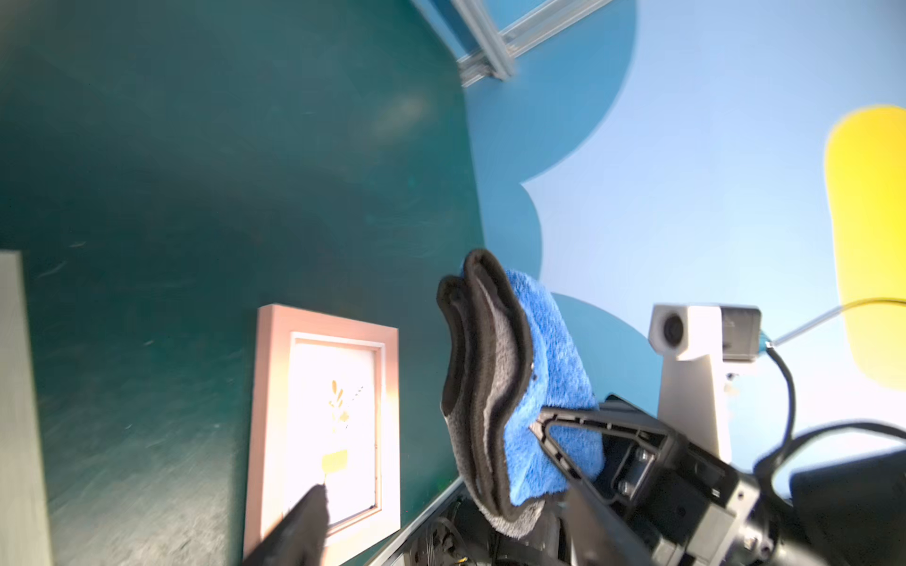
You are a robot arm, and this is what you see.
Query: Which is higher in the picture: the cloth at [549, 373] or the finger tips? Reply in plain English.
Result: The cloth at [549, 373] is higher in the picture.
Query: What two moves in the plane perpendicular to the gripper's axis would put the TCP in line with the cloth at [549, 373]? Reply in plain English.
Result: The sideways and vertical offset from the gripper's axis to the cloth at [549, 373] is 2.4 inches to the right and 1.6 inches down.
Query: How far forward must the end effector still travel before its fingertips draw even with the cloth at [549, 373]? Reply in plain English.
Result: For the fingertips to be even with the cloth at [549, 373], the arm must advance 3.5 inches.
